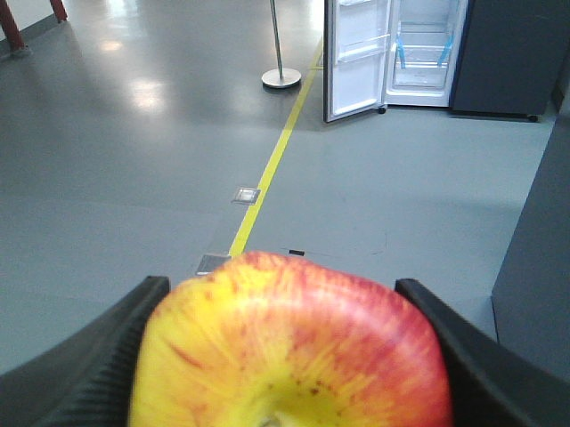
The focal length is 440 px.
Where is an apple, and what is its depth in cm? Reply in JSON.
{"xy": [273, 340], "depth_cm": 8.3}
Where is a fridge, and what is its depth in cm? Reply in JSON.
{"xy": [390, 49], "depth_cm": 234.6}
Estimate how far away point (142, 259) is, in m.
1.774
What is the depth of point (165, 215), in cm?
197.7
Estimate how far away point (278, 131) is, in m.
2.486
